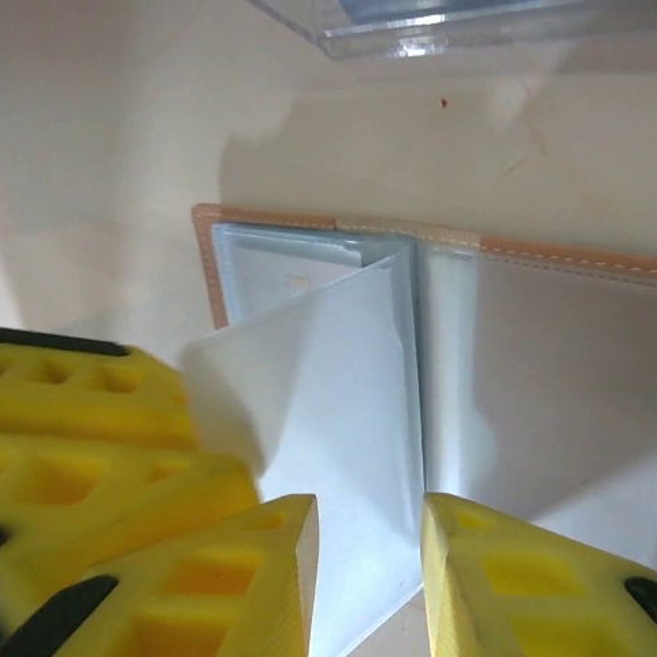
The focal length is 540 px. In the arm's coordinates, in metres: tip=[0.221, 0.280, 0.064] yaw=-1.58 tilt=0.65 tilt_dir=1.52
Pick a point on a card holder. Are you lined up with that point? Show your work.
Card holder: pixel (607, 397)
Spot straight below the gripper: (490, 402)
Error right in the image ≈ 0.025 m
Error up in the image ≈ 0.010 m
Image right, in the arm's axes = (cos(yaw), sin(yaw)) = (cos(-1.58), sin(-1.58)) = (-0.009, -1.000)
Image up, in the arm's axes = (-sin(yaw), cos(yaw)) = (1.000, -0.009)
Move = error right · image right + error up · image up = 0.025 · (-0.009, -1.000) + 0.010 · (1.000, -0.009) = (0.010, -0.025) m
New position = tip + move = (0.221, 0.280) + (0.010, -0.025) = (0.231, 0.255) m
Distance to move = √(0.010² + (-0.025)²) = 0.027 m
Lined up (within 0.02 m)? 0.027 ≥ 0.02, so no
